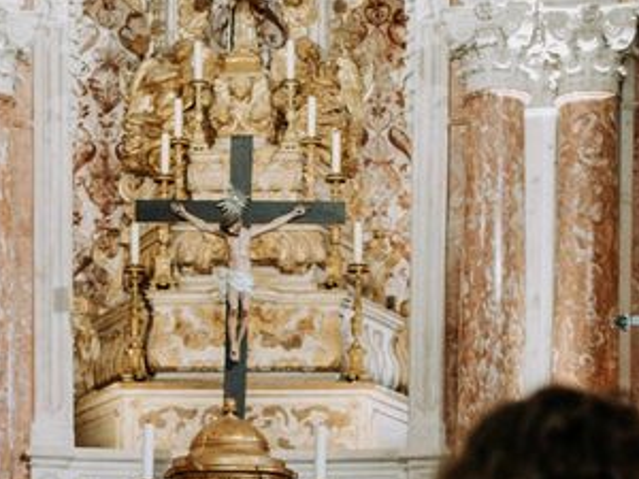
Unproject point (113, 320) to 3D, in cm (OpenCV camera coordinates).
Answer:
(-139, 55, 1514)

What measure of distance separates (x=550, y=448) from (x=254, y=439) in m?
9.97

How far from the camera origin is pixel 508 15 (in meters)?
13.8

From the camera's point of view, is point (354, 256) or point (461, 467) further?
point (354, 256)

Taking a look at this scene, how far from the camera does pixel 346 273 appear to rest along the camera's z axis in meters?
15.0

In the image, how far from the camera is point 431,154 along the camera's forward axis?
14.3 meters

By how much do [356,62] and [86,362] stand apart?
2.86 meters

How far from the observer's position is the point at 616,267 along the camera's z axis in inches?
541

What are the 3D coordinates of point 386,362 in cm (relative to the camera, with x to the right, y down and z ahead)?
(45, 83, 1517)

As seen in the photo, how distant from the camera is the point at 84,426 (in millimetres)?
15128

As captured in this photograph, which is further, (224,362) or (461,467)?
(224,362)

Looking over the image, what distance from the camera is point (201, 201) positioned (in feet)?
42.2

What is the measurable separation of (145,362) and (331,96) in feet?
7.58

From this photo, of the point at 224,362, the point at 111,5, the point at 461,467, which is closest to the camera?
the point at 461,467

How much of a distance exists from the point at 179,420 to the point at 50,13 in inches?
110

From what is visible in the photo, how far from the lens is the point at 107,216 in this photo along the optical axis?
1571 cm

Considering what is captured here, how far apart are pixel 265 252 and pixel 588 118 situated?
260cm

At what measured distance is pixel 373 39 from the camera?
16.0m

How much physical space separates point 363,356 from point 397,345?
67 cm

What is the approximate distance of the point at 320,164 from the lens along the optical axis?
1548cm

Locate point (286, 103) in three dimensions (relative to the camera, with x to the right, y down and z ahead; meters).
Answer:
(-0.22, -0.93, 15.31)

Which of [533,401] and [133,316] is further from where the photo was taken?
[133,316]

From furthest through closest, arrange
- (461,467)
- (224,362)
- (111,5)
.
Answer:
(111,5) → (224,362) → (461,467)
